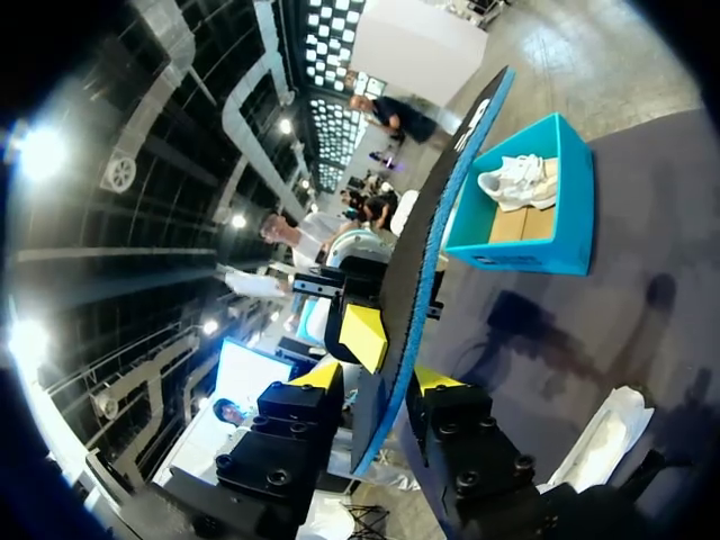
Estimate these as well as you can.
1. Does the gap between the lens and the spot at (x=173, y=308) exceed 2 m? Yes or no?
Yes.
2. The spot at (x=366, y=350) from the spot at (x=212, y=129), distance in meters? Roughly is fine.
5.7
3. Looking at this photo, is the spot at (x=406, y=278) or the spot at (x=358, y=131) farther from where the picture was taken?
spot at (x=358, y=131)
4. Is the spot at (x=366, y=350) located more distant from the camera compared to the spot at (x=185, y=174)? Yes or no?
No.
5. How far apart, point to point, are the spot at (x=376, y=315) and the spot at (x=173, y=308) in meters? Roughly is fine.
6.1
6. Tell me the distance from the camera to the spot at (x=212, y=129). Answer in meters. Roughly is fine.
3.4
